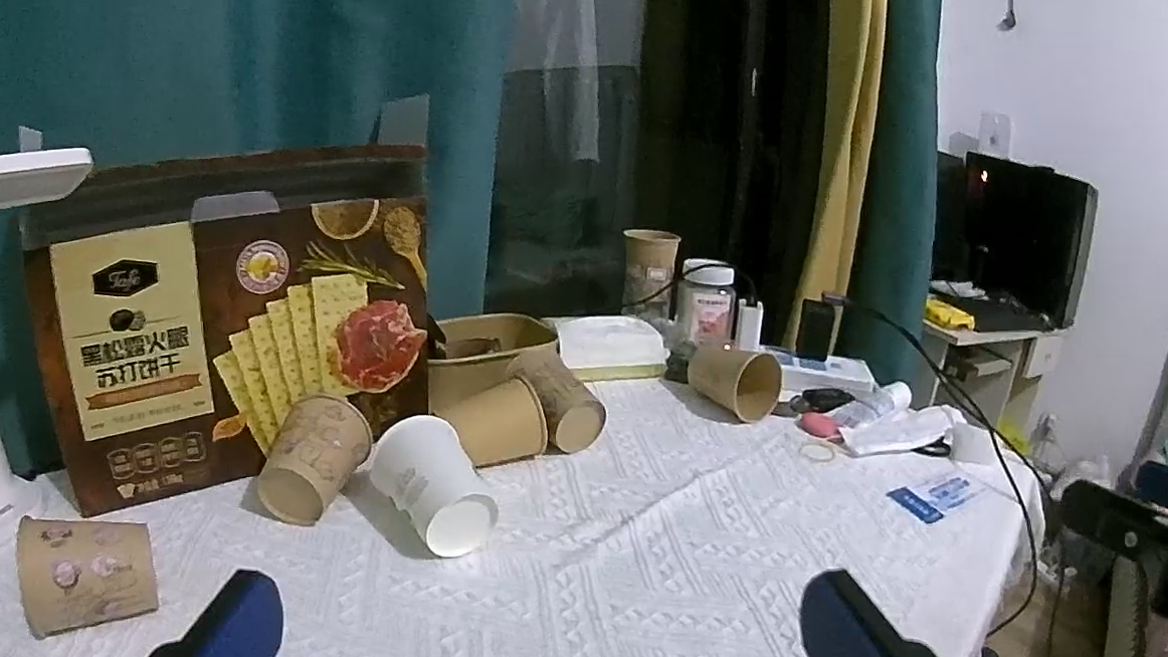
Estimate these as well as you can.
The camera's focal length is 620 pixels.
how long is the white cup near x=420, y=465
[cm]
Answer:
10.2
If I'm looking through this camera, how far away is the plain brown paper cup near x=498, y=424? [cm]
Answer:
49.3
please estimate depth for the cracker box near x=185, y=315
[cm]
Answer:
39.9
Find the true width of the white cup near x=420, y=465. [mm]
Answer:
55
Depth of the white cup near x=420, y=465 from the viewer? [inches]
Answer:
15.9
